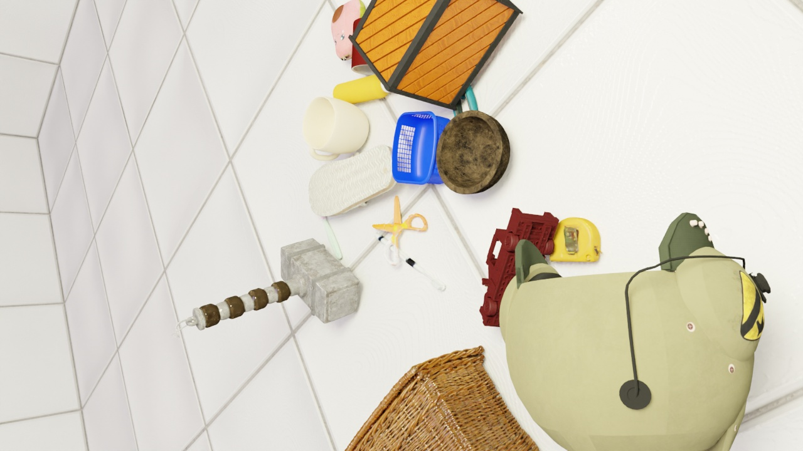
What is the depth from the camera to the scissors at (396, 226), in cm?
99.0
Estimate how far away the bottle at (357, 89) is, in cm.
104.8
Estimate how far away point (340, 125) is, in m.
1.01
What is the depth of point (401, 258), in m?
0.97
